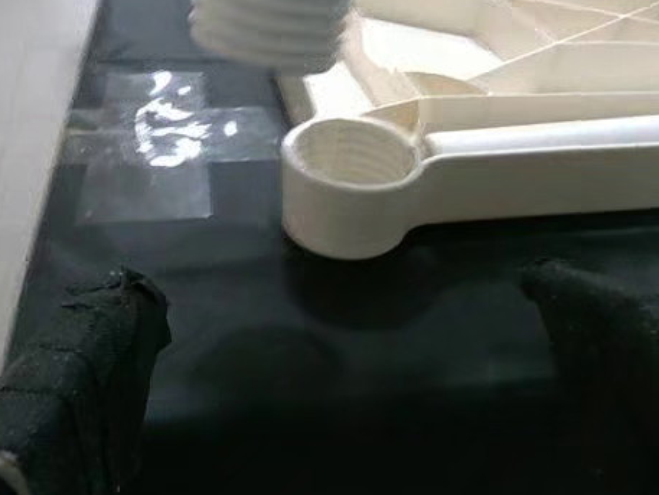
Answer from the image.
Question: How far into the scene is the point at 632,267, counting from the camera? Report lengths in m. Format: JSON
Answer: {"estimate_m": 0.254}

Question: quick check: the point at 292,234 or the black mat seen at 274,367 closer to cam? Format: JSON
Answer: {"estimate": "black mat seen at 274,367"}

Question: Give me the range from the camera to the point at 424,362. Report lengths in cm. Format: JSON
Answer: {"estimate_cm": 21.2}

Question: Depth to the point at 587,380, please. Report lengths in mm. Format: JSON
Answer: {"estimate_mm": 86}

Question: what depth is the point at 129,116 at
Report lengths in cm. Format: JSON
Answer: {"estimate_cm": 32.5}

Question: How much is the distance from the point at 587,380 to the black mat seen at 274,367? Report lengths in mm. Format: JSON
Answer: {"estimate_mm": 134}

